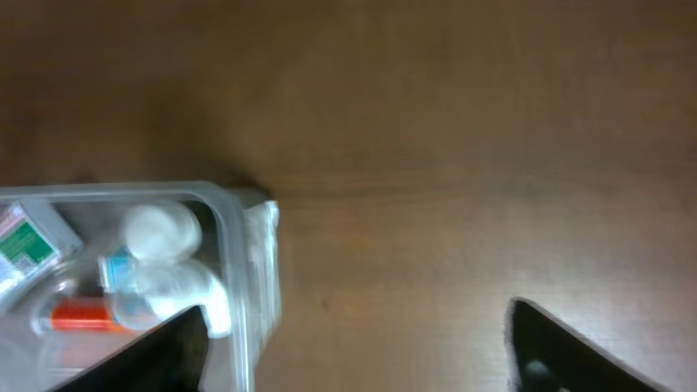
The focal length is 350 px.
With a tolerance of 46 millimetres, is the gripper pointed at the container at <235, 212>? no
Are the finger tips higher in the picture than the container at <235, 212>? no
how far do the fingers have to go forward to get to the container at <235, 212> 99 millimetres
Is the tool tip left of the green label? no
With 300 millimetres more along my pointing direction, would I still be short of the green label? no
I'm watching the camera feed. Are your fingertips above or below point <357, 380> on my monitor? above
